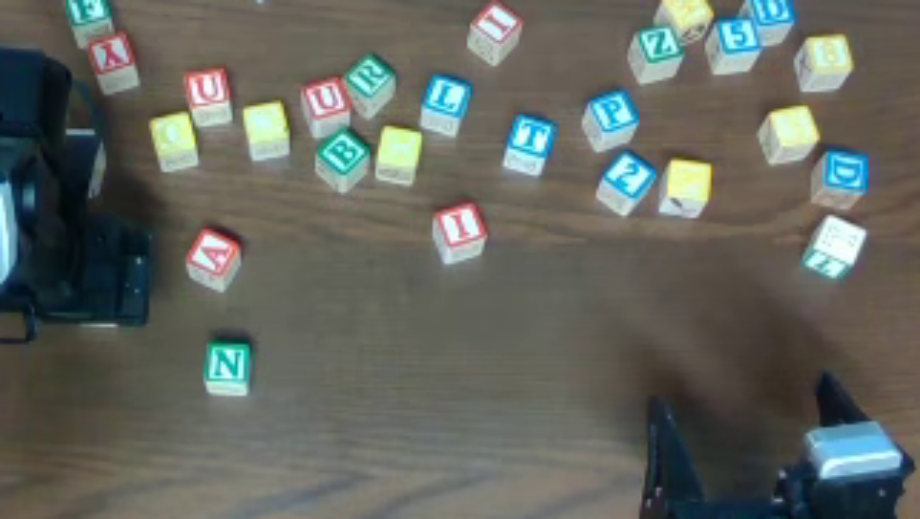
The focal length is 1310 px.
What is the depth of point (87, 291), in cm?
82.9
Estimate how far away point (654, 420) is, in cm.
75.6
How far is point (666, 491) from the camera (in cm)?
70.7
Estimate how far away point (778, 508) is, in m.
0.70
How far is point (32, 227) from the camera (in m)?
0.68
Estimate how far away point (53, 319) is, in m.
0.84
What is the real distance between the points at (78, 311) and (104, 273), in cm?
2.9
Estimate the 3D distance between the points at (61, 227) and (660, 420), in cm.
36.6
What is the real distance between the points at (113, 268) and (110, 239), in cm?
1.9
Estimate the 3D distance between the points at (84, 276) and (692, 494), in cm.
39.1
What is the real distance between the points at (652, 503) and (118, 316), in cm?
35.1
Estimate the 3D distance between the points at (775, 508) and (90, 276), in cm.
43.0
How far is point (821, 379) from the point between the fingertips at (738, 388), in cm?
4.8
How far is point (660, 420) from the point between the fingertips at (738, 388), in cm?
5.7
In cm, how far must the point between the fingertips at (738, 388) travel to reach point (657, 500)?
8.2
